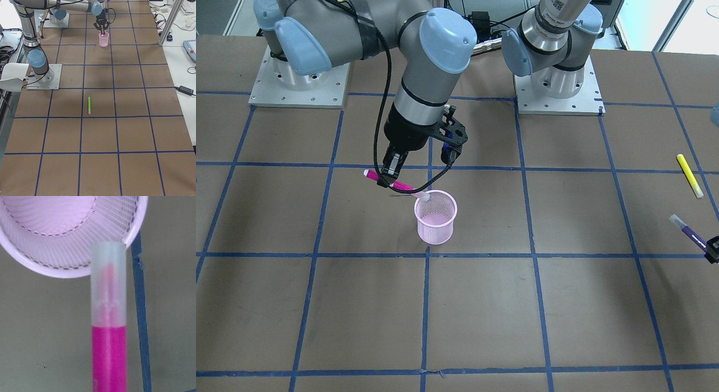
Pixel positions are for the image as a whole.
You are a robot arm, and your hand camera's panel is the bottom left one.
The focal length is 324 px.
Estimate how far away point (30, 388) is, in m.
0.347
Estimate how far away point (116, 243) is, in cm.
14.0
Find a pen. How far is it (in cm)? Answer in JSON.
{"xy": [109, 365], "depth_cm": 14.3}
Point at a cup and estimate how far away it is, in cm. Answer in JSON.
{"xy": [64, 211], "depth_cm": 26.1}
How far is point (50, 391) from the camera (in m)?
0.355
